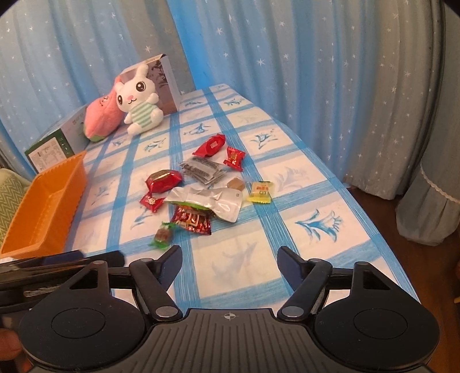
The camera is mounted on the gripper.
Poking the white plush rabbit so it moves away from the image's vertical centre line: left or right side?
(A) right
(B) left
A

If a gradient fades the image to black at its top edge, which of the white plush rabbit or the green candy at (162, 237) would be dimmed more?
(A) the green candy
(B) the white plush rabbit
B

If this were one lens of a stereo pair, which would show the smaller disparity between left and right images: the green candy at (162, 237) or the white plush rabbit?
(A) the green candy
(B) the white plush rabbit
B

